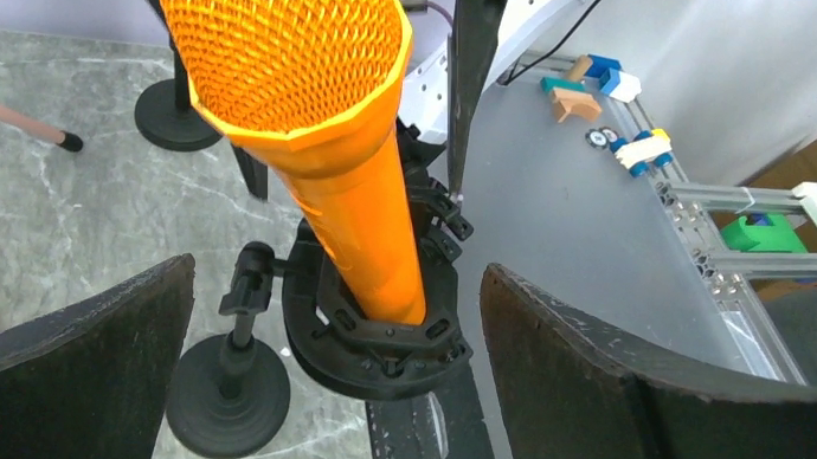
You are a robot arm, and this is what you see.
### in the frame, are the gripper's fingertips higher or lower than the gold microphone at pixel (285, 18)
lower

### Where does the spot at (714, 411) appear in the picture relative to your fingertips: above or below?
below

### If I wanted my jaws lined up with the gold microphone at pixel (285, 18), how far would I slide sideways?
left by 0.006 m

